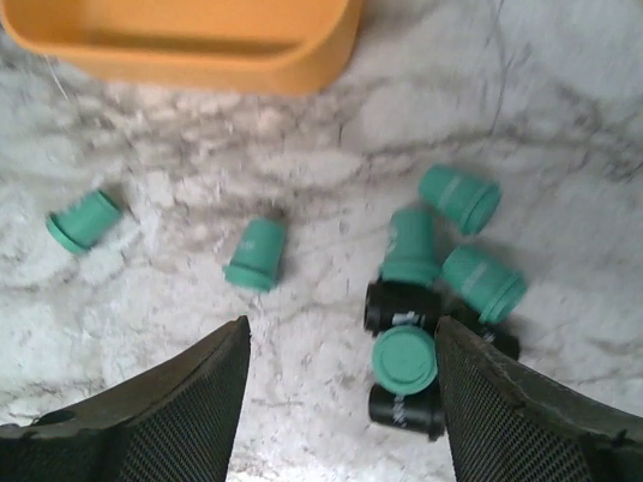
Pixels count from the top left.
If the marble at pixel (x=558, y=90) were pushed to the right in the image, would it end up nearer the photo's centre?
No.
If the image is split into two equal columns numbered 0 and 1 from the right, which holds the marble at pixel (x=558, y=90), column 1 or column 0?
Column 0.
